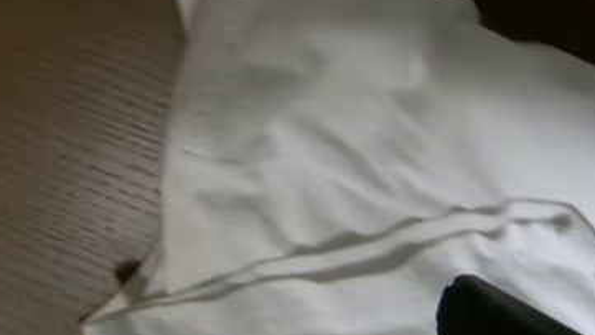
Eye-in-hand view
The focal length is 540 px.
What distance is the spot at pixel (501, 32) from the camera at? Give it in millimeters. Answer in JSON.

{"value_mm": 174}

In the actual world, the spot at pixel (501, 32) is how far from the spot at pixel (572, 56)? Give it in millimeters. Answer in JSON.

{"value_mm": 21}

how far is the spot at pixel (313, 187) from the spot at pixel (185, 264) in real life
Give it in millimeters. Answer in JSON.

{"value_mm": 51}

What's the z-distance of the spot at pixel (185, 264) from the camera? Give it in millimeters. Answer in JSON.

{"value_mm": 180}

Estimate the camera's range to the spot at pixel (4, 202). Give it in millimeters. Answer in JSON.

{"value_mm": 186}

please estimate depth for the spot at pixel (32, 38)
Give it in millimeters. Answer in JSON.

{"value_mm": 167}

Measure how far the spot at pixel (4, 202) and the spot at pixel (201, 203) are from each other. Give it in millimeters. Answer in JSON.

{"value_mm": 80}

